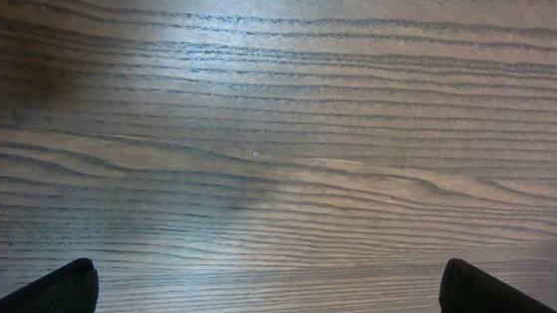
Compute the norm of the vector from point (69, 110) to point (58, 244). [m]
=> 0.063 m
Compute the depth of point (272, 14) in camera coordinates. [m]
=> 0.144 m
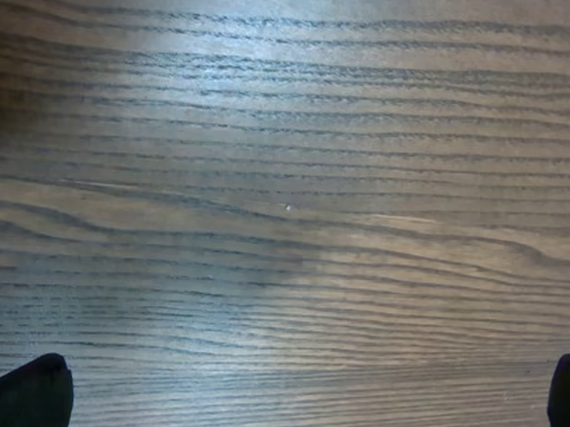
Compute the norm of the vector from point (537, 178) to point (351, 169). [m]
=> 0.093 m
Compute the depth of point (203, 282) in camera coordinates. [m]
=> 0.164 m
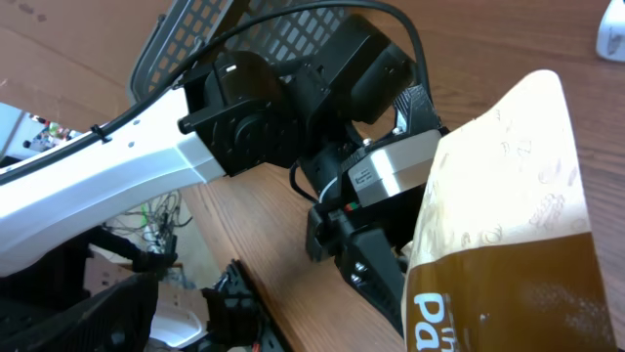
Compute the norm of the vector from point (351, 160) to point (174, 36). [m]
=> 0.655 m
Compute the depth of point (235, 87) in camera coordinates. [m]
=> 0.211 m
